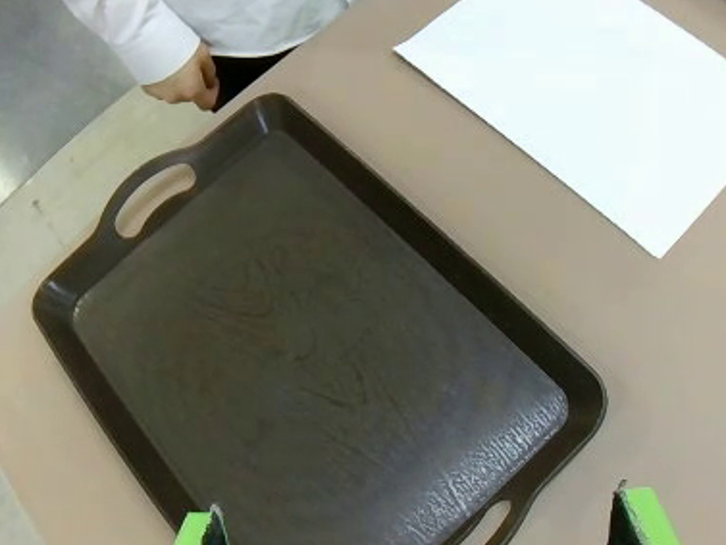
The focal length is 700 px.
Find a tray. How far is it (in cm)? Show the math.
Location: (293, 357)
Edge pixels: (168, 521), (439, 231)
Span in pixels = sqrt((439 - 168)^2 + (521 - 231)^2) = 397 px
Actual span ≈ 29.2 cm
Depth = focal length * actual span / span in pixels = 700 * 29.2 / 397 = 51.5 cm
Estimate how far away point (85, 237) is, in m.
0.566
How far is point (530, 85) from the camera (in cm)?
58.1
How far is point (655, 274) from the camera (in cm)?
50.7
